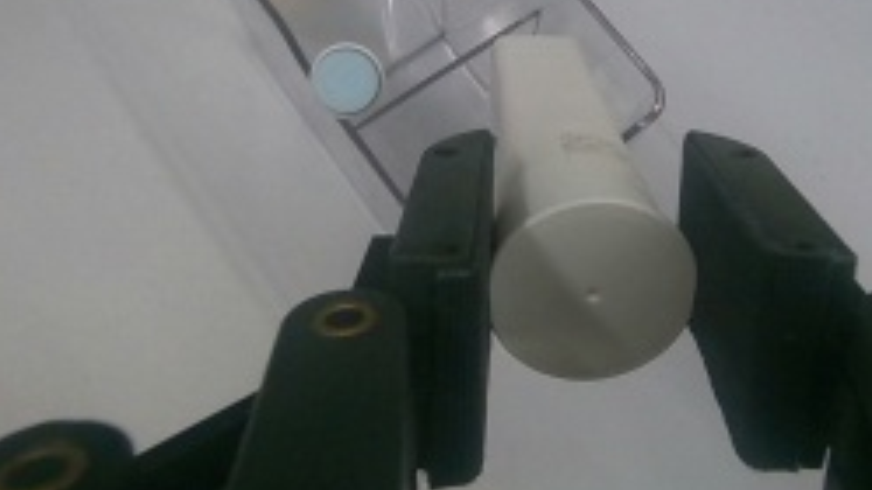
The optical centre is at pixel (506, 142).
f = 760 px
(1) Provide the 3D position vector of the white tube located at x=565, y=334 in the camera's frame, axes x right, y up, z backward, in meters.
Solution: (0.007, -0.022, -0.087)
